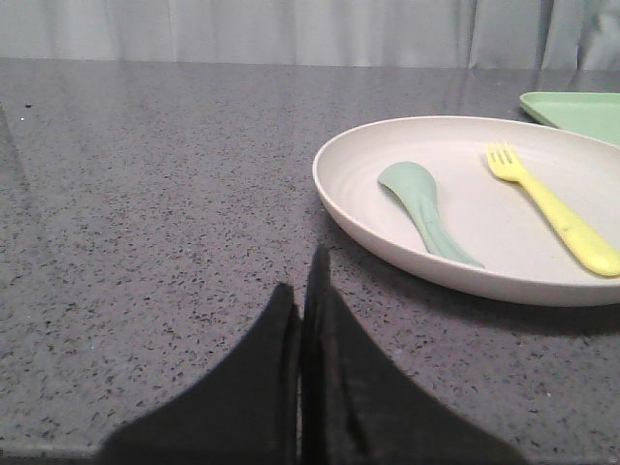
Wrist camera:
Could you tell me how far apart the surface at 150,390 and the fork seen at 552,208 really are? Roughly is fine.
~25 cm
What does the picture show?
A pale plate holding a green spoon and a yellow fork sits on a dark speckled surface, with a green object behind it and a dark gripper in the foreground.
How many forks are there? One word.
One
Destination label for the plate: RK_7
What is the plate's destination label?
RK_7
